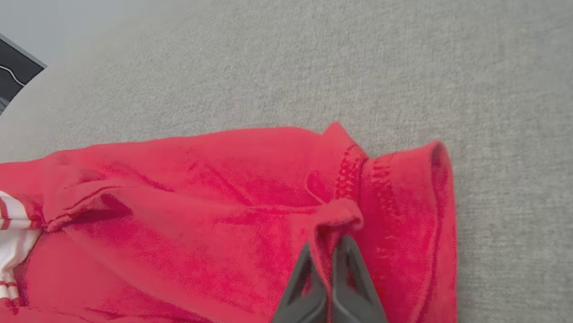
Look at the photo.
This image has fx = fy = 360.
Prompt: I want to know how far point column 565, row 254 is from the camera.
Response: The camera is 3.7 in from point column 565, row 254.

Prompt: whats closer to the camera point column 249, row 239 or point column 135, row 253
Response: point column 249, row 239

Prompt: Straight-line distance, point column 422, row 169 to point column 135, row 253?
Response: They're about 5.5 in apart.

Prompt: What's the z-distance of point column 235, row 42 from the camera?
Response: 10.1 in.

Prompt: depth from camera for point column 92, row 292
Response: Approximately 7.5 in.

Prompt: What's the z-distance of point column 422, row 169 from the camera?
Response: That's 4.2 in.

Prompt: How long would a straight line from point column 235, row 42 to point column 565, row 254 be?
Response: Roughly 8.8 in.

